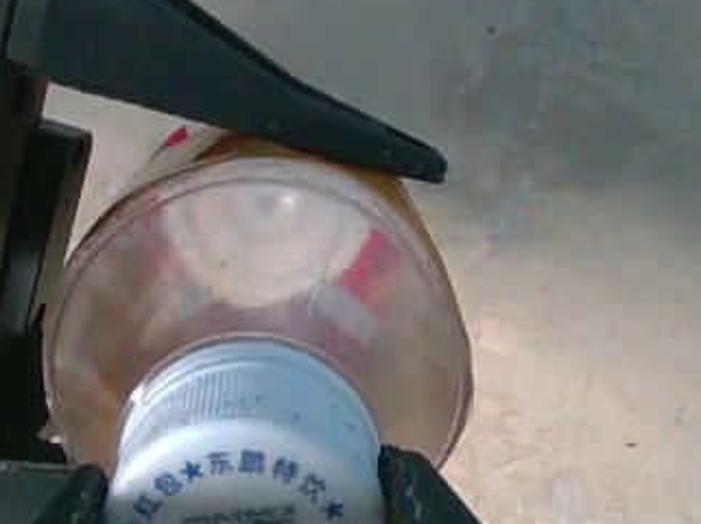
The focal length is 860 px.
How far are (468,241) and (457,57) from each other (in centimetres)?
8.0

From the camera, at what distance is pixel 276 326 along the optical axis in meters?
0.11

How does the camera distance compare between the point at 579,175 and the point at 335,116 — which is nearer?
the point at 335,116

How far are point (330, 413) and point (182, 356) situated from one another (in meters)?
0.02

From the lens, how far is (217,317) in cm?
11.2

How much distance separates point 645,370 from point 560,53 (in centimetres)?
13.0

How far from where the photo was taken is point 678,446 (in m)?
0.32

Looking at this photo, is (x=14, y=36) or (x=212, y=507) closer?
(x=212, y=507)

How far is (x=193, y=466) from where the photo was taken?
0.09m

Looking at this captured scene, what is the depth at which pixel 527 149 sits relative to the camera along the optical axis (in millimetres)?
354

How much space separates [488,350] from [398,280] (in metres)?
0.23

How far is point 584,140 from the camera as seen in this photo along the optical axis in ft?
1.15

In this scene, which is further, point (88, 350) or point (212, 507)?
point (88, 350)

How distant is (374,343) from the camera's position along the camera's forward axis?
0.12 metres

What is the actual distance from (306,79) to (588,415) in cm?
18.0

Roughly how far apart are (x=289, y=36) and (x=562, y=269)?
15.8 centimetres

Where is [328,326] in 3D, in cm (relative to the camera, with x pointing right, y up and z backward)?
(-0.3, -0.8, -11.3)

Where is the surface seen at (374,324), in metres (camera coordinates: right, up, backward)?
(0.003, -0.008, -0.116)

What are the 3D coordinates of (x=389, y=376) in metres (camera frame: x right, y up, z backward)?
(0.005, -0.015, -0.119)

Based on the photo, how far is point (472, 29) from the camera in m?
0.37

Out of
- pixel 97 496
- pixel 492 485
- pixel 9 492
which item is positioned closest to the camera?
pixel 97 496

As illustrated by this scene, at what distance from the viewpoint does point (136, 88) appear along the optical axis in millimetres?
127

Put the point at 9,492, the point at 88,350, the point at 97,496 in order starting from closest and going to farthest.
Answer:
the point at 97,496, the point at 88,350, the point at 9,492
